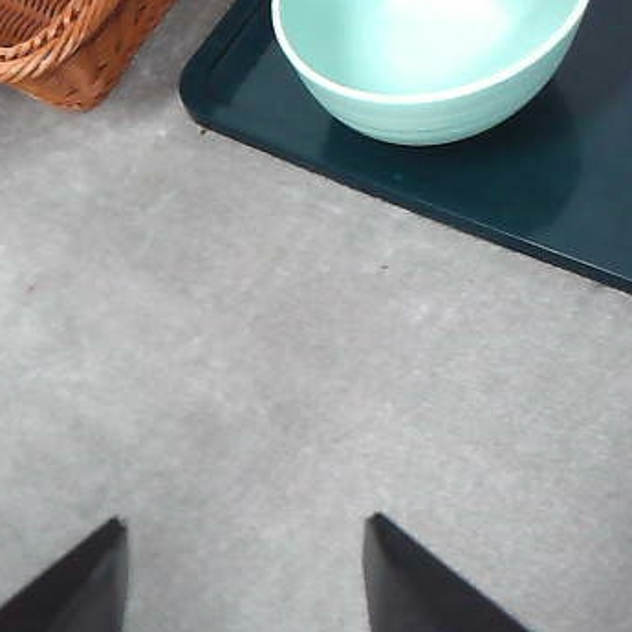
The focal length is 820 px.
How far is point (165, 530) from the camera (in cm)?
31.2
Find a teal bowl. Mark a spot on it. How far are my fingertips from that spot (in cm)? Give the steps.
Where the fingertips would meet: pixel (248, 543), depth ≈ 12.3 cm
Teal bowl: pixel (424, 22), depth ≈ 37.1 cm
Forward = object depth - fingertip depth = 37.1 - 12.3 = 24.8 cm
Right of the fingertips ≈ 8.1 cm
Down from the fingertips ≈ -17.4 cm
Straight-line distance = √(forward² + right² + down²) = √(24.8² + 8.1² + (-17.4)²) = 31.4 cm
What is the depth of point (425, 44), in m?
0.369
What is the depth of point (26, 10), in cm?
45.5
